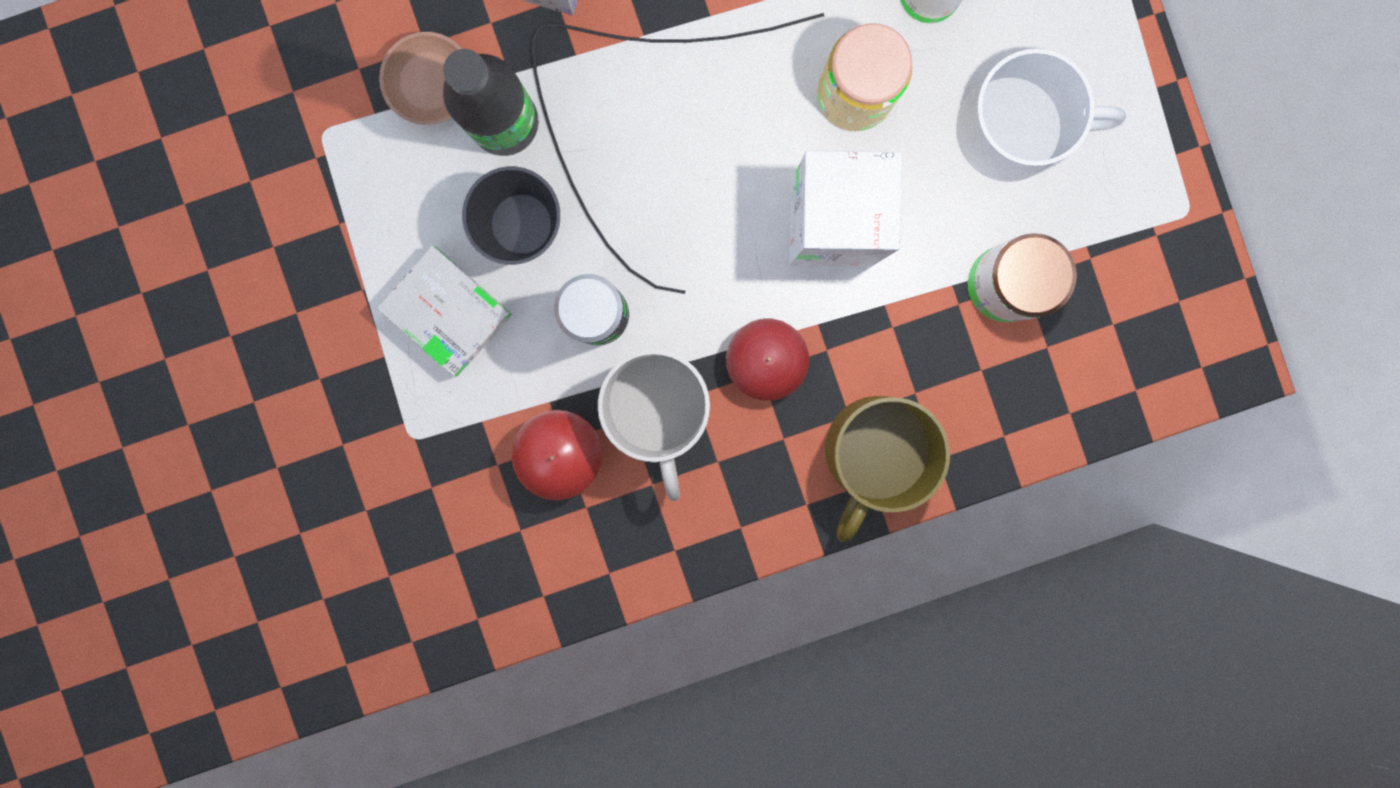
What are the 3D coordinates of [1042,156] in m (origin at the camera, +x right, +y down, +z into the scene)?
(0.292, -0.202, 1.368)

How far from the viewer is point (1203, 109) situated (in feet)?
6.742

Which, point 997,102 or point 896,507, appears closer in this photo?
point 896,507

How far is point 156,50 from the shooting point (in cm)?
137.1

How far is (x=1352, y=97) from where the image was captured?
6.742 ft

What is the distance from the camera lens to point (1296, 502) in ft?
6.763

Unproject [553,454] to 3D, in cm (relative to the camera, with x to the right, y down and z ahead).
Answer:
(-11.9, 4.9, 130.6)

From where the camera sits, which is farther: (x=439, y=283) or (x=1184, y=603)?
(x=1184, y=603)

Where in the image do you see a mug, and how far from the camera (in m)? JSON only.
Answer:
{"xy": [654, 409], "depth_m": 1.371}

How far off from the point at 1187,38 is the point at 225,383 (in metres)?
1.311

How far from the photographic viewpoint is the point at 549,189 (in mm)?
1295

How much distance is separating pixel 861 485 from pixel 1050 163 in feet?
1.026

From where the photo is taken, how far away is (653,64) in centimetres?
137.1

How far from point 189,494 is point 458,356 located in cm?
26.4

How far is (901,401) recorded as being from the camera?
1.272 meters

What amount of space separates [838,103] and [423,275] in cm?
37.2

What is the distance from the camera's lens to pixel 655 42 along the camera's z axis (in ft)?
4.489
